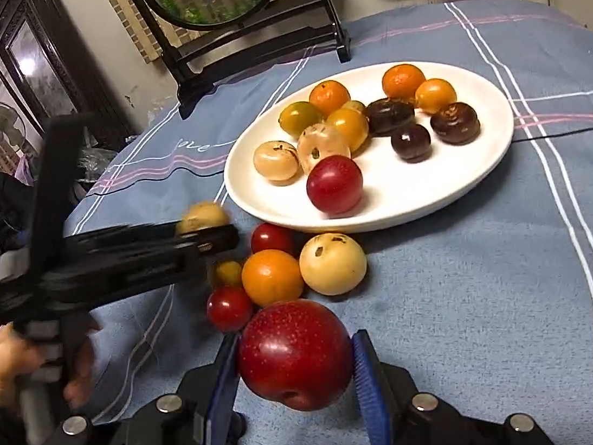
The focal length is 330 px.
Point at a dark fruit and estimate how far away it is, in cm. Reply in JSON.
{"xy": [412, 144], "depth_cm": 23.3}
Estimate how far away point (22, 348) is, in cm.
13.7
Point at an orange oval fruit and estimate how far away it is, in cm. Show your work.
Pixel: (271, 271)
Edges: (242, 284), (299, 269)
Size in the image = √((299 - 242)² + (284 - 269)²) = 59 px
Actual size ≈ 3.7 cm
Distance = focal length × actual size / size in the image = 330 × 3.7 / 59 = 20.7 cm
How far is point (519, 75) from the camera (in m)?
0.260
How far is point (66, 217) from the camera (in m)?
0.139
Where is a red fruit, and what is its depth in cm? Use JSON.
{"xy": [295, 360], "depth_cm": 10.4}
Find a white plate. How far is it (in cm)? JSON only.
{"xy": [400, 193], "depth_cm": 22.9}
